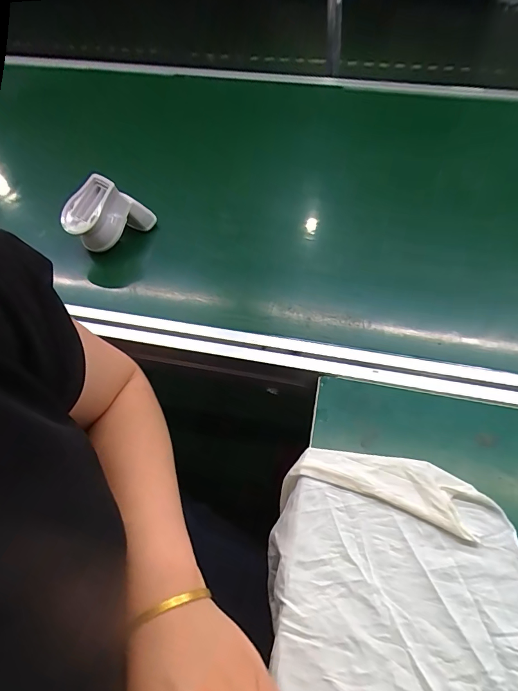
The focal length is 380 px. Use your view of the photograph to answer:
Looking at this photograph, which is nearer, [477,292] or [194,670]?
[194,670]

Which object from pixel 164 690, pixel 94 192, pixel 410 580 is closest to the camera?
pixel 164 690

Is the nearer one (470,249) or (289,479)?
(289,479)

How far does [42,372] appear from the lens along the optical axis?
255mm

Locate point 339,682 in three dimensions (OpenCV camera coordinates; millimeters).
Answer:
(57, 240, 271)

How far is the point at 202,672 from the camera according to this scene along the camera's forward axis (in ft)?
0.744

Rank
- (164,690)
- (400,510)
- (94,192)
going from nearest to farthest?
1. (164,690)
2. (400,510)
3. (94,192)

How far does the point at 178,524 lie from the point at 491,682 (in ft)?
0.819

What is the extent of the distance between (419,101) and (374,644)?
105.9cm

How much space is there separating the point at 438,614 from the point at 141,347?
386 millimetres

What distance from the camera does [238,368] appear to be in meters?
0.450

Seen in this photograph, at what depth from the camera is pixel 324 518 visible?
334 mm

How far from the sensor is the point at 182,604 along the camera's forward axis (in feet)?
0.852

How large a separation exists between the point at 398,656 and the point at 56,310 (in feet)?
1.165

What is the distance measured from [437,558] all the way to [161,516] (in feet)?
0.754

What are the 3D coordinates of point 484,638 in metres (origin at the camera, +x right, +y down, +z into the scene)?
(0.167, 0.218, 0.284)

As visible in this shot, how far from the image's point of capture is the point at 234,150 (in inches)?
42.93

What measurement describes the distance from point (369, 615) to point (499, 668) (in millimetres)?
93

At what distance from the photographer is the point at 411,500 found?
33.8 centimetres

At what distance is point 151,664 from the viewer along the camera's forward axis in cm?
22.6

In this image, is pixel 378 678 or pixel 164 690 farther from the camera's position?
pixel 378 678

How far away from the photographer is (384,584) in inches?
12.10

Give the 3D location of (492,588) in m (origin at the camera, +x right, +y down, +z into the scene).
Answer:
(0.185, 0.192, 0.302)
